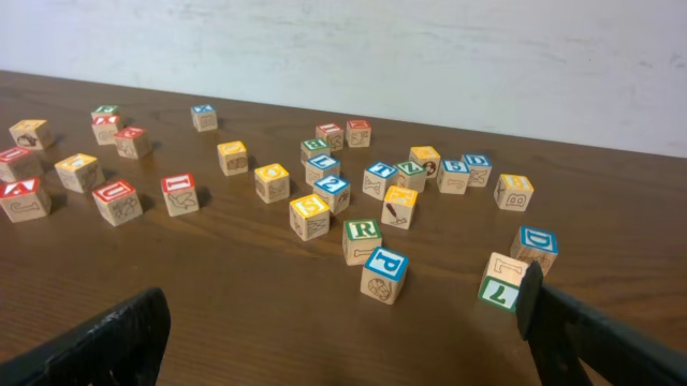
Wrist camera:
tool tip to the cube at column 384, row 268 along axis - 15 cm
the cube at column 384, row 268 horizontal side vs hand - right
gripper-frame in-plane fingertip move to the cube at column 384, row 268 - 3 cm to the right, 10 cm down
